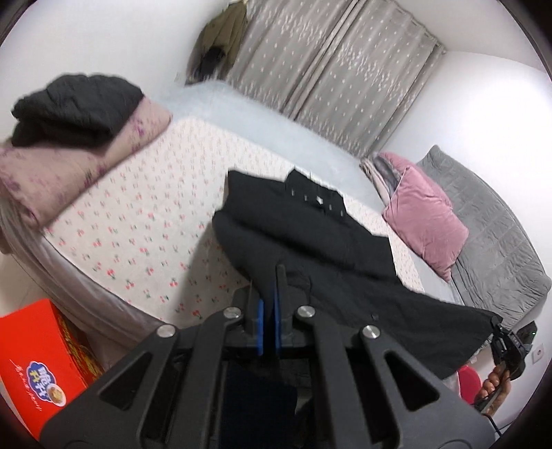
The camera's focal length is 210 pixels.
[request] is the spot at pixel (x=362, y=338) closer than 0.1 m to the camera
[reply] yes
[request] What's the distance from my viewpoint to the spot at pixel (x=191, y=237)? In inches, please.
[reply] Looks like 15.4 in.
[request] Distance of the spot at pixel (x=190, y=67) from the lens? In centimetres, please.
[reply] Around 182.7 cm.
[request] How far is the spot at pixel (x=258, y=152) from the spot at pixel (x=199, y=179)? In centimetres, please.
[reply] approx 35.7 cm
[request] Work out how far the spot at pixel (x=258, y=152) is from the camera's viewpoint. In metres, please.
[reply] Close to 0.808 m.
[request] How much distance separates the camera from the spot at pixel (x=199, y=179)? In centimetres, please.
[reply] Its depth is about 52.2 cm.
